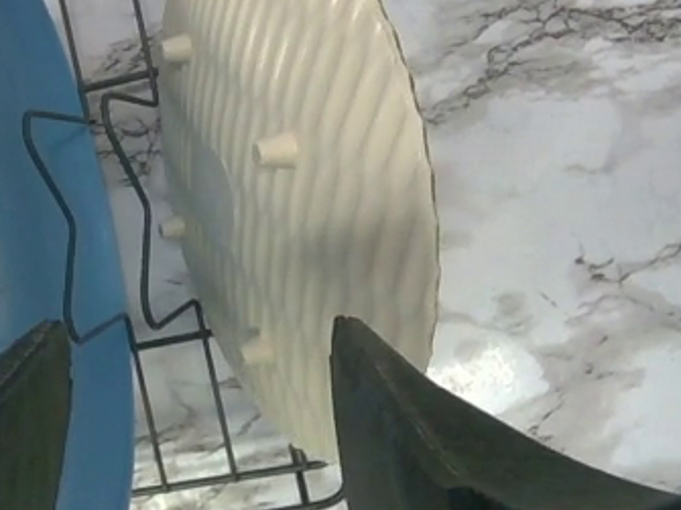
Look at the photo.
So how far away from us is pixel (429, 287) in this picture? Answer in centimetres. Estimated at 18.4 centimetres.
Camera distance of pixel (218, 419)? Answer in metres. 0.353 metres, roughly.
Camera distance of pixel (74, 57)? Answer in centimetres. The camera is 33.4 centimetres from pixel (74, 57).
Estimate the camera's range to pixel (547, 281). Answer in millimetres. The depth is 352 millimetres.
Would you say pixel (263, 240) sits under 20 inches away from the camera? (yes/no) yes
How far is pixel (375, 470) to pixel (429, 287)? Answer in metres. The distance is about 0.080 metres.
